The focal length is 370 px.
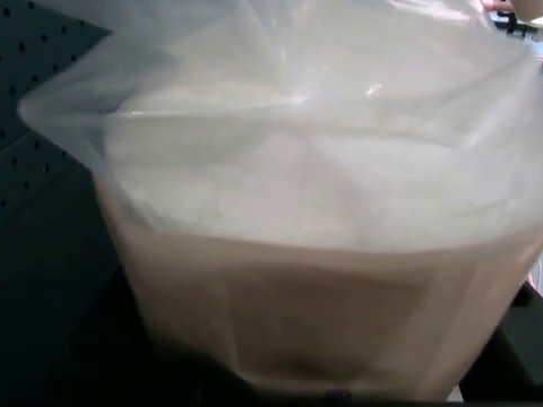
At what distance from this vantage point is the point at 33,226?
334 mm

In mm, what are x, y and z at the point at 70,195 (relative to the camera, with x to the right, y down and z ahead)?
(-196, -8, 367)

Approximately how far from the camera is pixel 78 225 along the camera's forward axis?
34.4 cm

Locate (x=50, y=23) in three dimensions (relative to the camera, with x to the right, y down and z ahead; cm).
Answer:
(-20.9, -17.1, 35.7)

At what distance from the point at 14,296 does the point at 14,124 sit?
0.494ft

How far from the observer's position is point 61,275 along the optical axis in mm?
308

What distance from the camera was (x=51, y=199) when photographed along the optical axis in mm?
358

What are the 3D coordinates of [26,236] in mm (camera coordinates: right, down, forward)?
(-212, 29, 325)

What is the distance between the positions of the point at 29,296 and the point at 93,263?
0.167 feet

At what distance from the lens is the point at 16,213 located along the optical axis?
336mm

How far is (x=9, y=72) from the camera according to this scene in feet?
1.06

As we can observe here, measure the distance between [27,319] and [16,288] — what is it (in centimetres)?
3.0

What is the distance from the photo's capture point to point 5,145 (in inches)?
12.74

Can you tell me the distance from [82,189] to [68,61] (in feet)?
0.43

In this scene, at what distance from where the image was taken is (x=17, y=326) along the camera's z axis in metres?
0.27

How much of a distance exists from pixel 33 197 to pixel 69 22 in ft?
0.59

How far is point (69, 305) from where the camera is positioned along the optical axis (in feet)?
0.96
